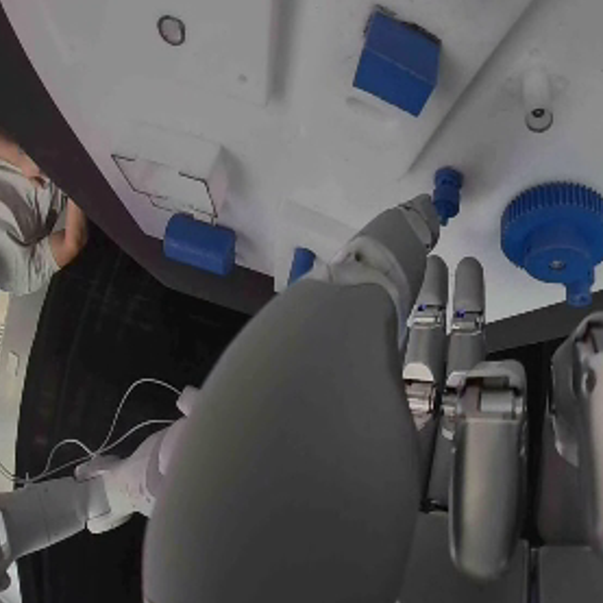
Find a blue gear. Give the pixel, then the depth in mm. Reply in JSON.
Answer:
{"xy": [545, 225], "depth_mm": 102}

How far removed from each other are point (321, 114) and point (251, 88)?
0.098ft

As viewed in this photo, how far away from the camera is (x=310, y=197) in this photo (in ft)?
0.588

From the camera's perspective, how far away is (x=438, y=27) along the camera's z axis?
0.066m

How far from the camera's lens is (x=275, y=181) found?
178 millimetres

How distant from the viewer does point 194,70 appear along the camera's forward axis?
109 millimetres

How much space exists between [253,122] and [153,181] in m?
0.081

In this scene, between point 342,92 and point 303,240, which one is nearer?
point 342,92

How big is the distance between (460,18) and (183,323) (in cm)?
135.0

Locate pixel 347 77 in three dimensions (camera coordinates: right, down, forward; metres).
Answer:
(0.013, -0.064, 0.093)

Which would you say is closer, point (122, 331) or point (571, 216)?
point (571, 216)

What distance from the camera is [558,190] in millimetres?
92

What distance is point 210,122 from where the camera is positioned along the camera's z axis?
148mm

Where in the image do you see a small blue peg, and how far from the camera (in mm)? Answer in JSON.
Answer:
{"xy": [447, 190], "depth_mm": 118}

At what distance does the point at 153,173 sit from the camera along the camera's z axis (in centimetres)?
16.8

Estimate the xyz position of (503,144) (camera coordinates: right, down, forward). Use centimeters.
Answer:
(7.9, -5.5, 9.5)

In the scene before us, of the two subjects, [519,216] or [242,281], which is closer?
[519,216]

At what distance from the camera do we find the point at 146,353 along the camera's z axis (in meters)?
1.190
